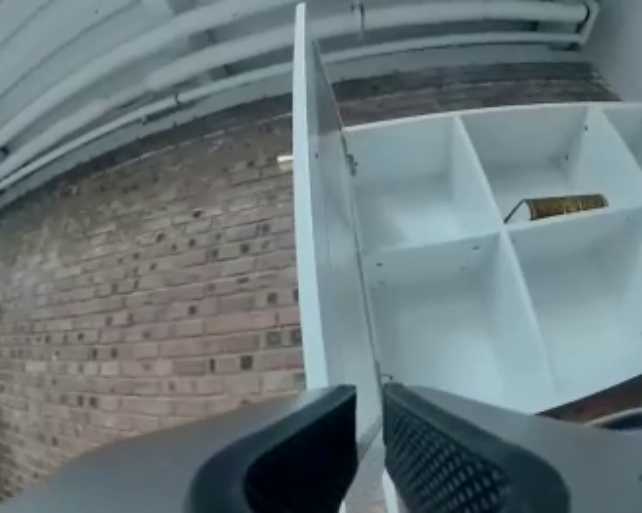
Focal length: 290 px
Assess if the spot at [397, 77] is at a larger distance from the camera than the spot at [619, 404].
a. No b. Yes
b.
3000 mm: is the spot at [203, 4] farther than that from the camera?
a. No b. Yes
a.
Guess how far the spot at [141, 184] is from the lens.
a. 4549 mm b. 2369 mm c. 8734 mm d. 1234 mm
d.
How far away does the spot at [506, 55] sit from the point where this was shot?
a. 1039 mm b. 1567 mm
a.
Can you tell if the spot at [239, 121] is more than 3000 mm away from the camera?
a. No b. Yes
a.
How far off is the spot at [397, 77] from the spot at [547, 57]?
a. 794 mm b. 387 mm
a.
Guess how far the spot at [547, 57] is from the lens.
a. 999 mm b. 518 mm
a.
